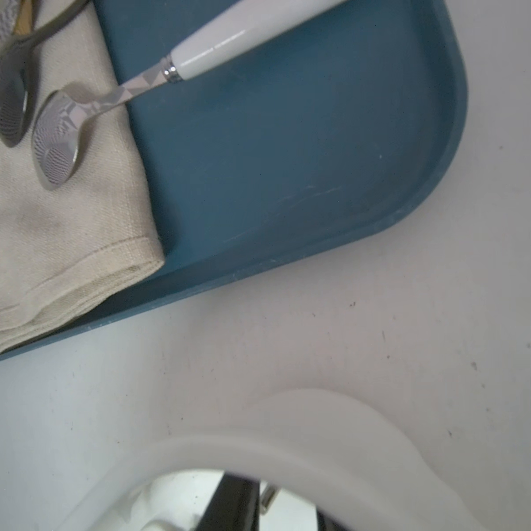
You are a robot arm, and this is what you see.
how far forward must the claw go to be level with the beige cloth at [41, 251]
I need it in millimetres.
approximately 59 millimetres

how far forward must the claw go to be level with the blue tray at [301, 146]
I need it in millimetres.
approximately 56 millimetres

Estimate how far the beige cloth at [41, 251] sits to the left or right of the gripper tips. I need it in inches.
left by 4.0 inches

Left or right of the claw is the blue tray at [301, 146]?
right

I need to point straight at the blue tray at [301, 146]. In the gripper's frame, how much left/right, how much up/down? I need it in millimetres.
right by 11 millimetres and up by 78 millimetres

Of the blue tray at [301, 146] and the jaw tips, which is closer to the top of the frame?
the blue tray at [301, 146]

